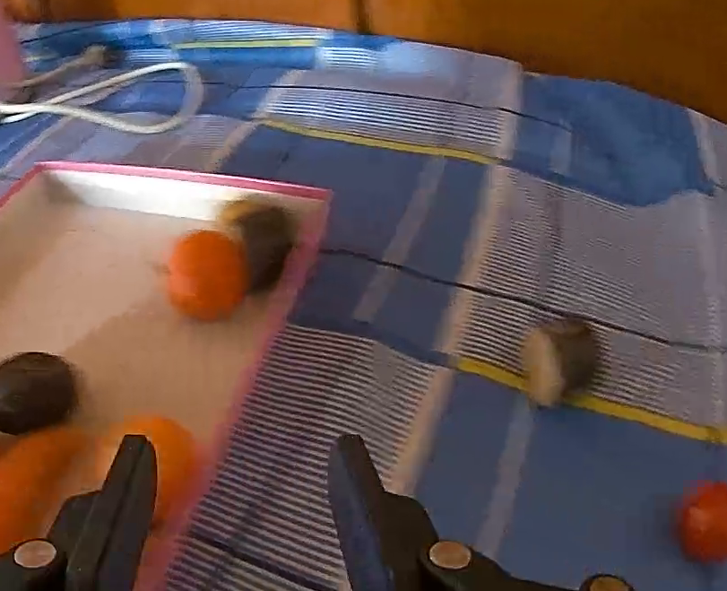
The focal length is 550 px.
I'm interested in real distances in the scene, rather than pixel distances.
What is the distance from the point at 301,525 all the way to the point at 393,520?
0.308ft

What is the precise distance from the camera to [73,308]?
24.1cm

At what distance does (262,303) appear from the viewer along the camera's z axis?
0.244 metres

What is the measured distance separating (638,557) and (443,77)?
344 millimetres

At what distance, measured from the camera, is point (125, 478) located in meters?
0.090

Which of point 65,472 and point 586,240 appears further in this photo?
point 586,240

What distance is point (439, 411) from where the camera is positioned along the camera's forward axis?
213mm

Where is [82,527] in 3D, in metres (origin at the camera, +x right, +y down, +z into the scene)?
(-0.044, 0.038, 0.075)

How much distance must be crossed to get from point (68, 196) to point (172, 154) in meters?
0.076

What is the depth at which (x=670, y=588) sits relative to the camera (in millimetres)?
155

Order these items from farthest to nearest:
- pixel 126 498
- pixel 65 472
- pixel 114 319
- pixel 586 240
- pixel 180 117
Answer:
pixel 180 117 → pixel 586 240 → pixel 114 319 → pixel 65 472 → pixel 126 498

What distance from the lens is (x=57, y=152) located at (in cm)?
35.9

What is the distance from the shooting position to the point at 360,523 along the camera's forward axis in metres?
0.092

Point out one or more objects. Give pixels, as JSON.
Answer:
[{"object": "small red fruit", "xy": [713, 520]}]

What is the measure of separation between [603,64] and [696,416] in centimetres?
31.5

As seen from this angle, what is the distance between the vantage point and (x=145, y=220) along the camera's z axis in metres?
0.291

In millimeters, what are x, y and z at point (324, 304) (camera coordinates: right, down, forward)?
(-18, 4, 250)

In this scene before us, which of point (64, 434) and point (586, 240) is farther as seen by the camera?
point (586, 240)
